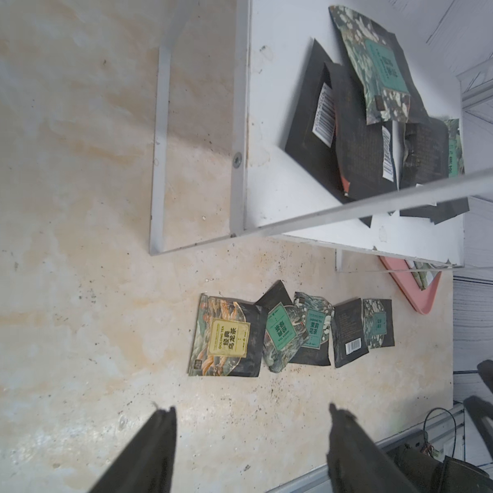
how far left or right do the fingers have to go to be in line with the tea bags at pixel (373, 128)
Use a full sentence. For the fingers to line up with the tea bags at pixel (373, 128), the hand should shift 89 millimeters right.
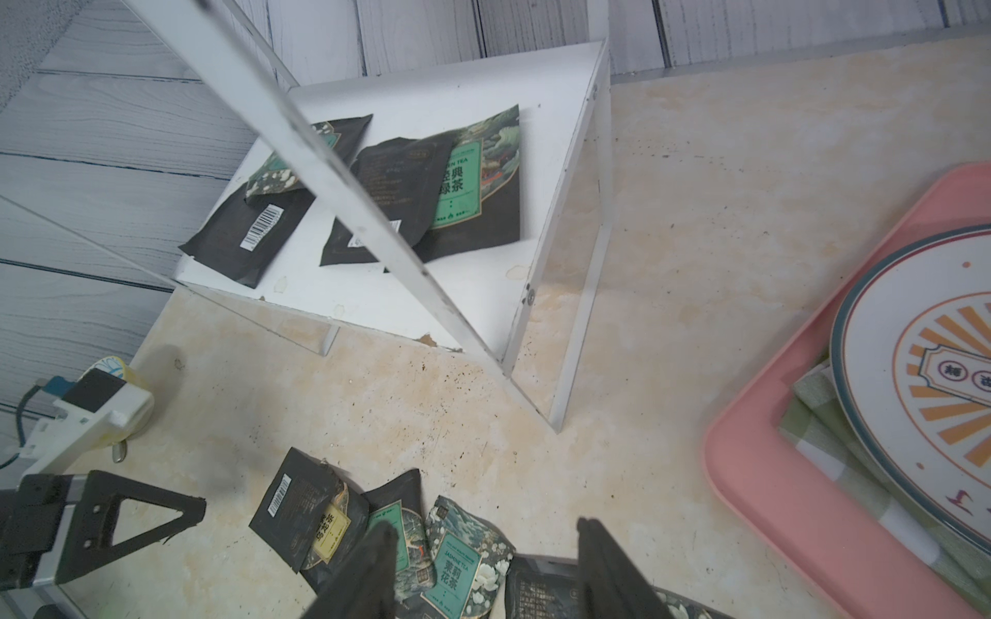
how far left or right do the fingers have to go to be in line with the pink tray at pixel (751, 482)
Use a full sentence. For the fingers to line up with the pink tray at pixel (751, 482), the hand should shift 174 millimeters right.
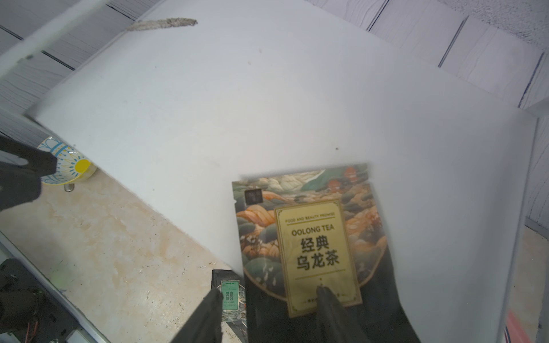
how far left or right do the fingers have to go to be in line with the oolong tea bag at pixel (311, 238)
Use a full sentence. For the fingers to line up with the oolong tea bag at pixel (311, 238), the hand should shift 21 millimeters right.
